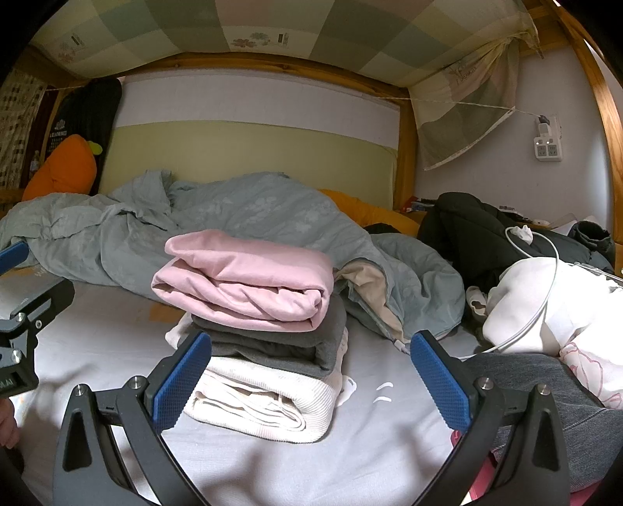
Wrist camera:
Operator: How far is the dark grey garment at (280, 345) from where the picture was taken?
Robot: 180 mm
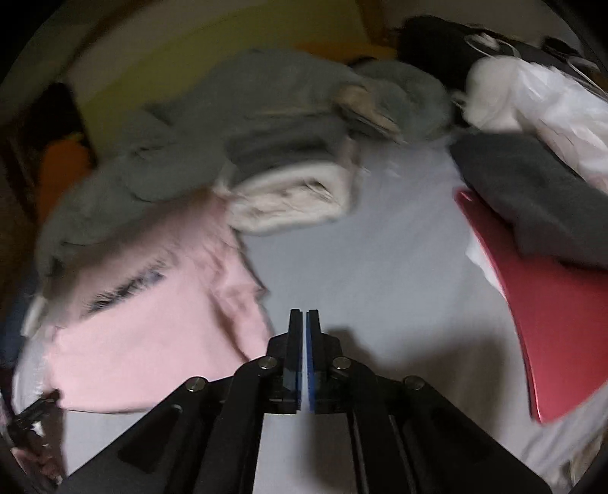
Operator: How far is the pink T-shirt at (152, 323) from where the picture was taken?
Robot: 205 mm
